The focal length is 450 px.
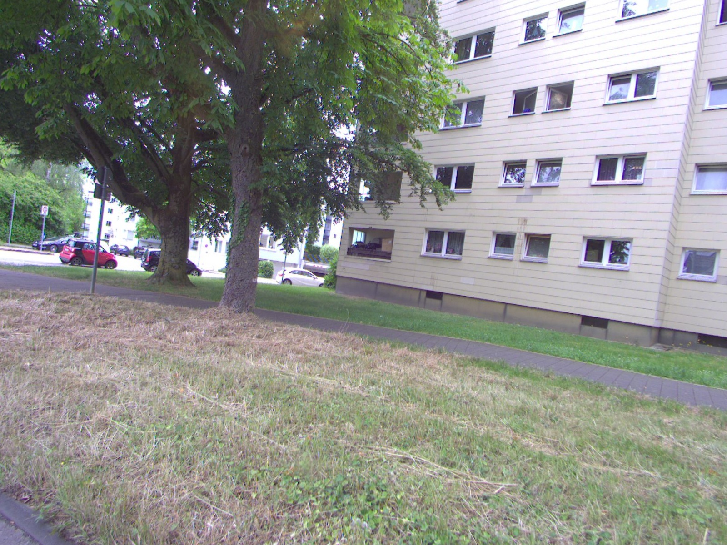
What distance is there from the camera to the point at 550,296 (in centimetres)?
1600

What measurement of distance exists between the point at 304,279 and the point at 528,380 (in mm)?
26742

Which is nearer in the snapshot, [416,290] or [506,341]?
[506,341]

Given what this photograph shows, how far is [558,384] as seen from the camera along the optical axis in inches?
248

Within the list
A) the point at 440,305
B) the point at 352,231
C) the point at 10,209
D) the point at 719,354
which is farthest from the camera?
the point at 10,209

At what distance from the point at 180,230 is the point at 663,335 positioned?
1657 centimetres

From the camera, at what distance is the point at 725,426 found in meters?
5.35

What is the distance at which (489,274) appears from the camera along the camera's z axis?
17.5m

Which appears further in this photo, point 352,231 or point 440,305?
point 352,231

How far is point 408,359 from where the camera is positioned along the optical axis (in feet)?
21.2

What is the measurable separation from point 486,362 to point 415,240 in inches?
504

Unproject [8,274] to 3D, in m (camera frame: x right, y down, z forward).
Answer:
(-11.25, 0.07, 13.74)

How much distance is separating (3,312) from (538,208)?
51.4 feet

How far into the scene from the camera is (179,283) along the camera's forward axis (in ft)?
49.4

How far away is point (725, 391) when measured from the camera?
7.99 metres

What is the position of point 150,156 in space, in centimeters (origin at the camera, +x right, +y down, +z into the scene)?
(-716, -373, 1483)

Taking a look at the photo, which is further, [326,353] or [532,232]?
[532,232]

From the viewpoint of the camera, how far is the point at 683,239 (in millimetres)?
15003

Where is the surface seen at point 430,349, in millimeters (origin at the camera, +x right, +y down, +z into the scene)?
(1301, 1424, 8702)

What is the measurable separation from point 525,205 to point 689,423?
41.4 feet

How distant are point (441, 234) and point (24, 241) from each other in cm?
3745

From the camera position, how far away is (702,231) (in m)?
14.7

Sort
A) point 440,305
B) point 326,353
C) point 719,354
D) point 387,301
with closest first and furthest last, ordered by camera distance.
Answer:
point 326,353
point 719,354
point 440,305
point 387,301
